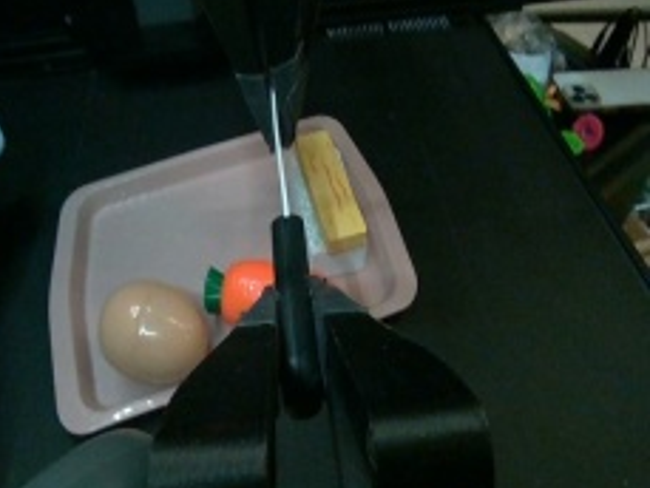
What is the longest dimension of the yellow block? 4 inches.
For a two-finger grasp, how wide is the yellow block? 1 inch.
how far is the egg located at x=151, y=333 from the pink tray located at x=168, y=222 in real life 5 inches.
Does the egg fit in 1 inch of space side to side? No.
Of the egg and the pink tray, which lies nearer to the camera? The egg.
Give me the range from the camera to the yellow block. 13 inches.
